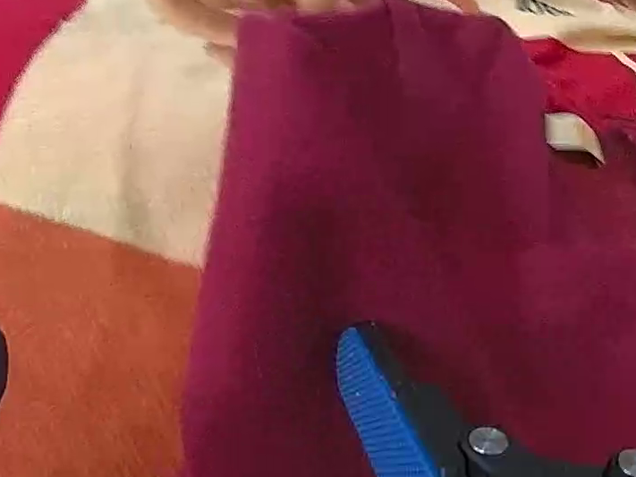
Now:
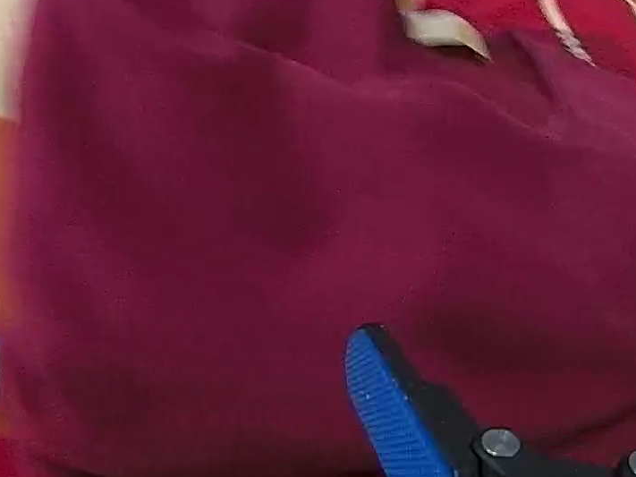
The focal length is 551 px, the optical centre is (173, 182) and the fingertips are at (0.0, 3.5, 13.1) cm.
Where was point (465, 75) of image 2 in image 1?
[586, 186]
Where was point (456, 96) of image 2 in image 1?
[582, 216]
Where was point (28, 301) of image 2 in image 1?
[147, 448]
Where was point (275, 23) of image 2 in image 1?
[432, 148]
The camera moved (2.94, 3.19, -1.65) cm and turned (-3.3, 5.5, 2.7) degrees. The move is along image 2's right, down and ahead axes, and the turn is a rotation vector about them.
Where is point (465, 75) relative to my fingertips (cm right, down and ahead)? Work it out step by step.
Same point in image 1: (586, 186)
Lens distortion: too large to triangulate
Estimated depth ≈ 22.9 cm
Right of the camera ≈ 13.7 cm
Down from the camera ≈ -5.0 cm
Offset = (right, down, depth) - fingertips = (13.7, -5.0, 22.9) - (0.0, 3.5, 13.1) = (13.7, -8.5, 9.8) cm
Is that point where the fingertips would close? no
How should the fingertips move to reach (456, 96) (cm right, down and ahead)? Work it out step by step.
Same point in image 1: (582, 216)
Lens distortion: too large to triangulate
Estimated depth ≈ 16.5 cm
Right of the camera ≈ 9.5 cm
Down from the camera ≈ -2.9 cm
Offset = (right, down, depth) - fingertips = (9.5, -2.9, 16.5) - (0.0, 3.5, 13.1) = (9.5, -6.4, 3.4) cm
Is that point where the fingertips would close? no
